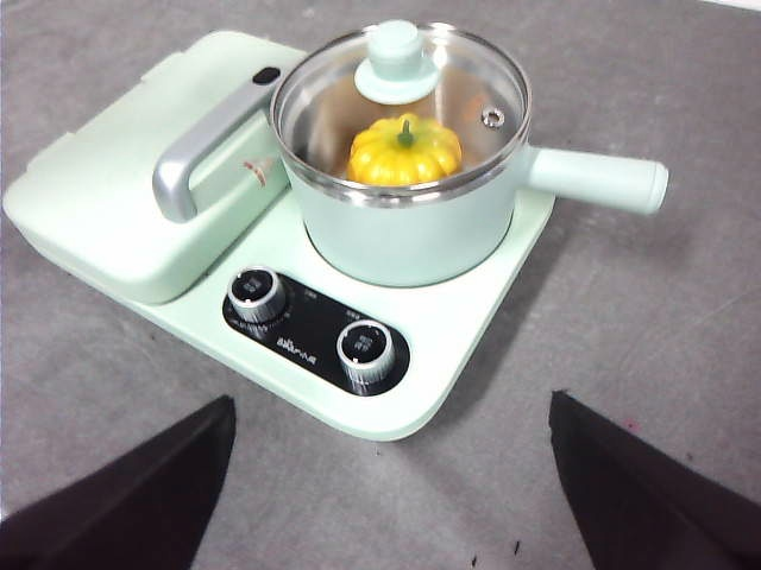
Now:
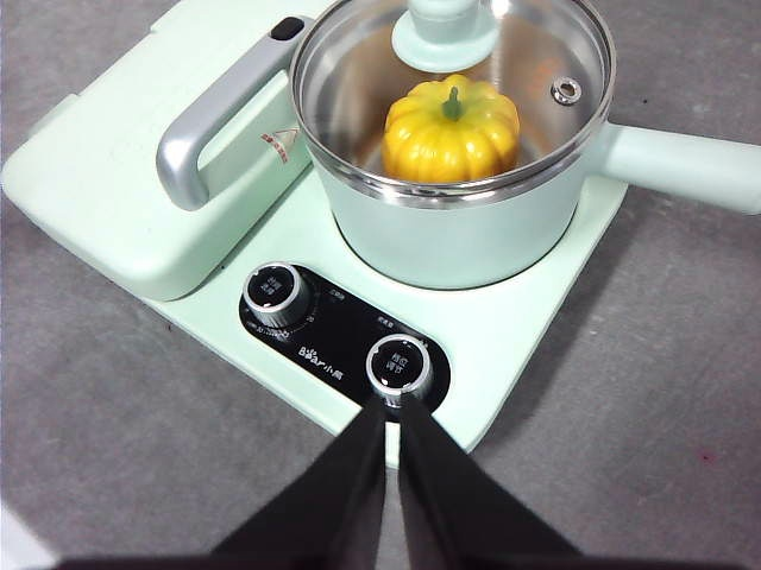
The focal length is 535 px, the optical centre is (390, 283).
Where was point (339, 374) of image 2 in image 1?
[313, 359]
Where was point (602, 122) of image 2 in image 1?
[523, 142]
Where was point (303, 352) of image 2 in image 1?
[281, 342]
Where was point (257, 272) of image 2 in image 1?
[239, 275]
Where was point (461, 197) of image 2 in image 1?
[414, 198]
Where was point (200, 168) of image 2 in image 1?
[190, 187]
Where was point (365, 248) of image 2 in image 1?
[334, 253]
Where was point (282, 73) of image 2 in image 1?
[261, 111]
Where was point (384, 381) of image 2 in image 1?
[353, 359]
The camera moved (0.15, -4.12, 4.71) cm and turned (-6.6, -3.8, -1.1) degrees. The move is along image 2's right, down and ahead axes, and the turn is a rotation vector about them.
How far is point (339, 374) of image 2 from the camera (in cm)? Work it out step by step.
In image 1: (313, 359)
Lens distortion: small
Corrected for the turn = (313, 359) rotated by (6.6, 3.8, 1.1) degrees = (349, 295)
Disparity in y = 295 - 374 = -79 px
Pixels from centre = 295 - 283 = 12 px
Depth = (focal length * move down - pixels from centre * move ahead) / disparity = (535 * (-4.12) - 12 * 4.71) / (-79) = (-2204.2 - 56.52) / (-79) = -2260.72 / (-79) = 28.6 cm
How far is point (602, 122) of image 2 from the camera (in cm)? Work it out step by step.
In image 1: (523, 142)
Lens distortion: small
Corrected for the turn = (523, 142) rotated by (6.6, 3.8, 1.1) degrees = (571, 73)
Disparity in y = 73 - 122 = -49 px
Pixels from centre = 73 - 283 = -210 px
Depth = (focal length * move down - pixels from centre * move ahead) / disparity = (535 * (-4.12) - (-210) * 4.71) / (-49) = (-2204.2 - (-989.1)) / (-49) = -1215.1 / (-49) = 24.8 cm
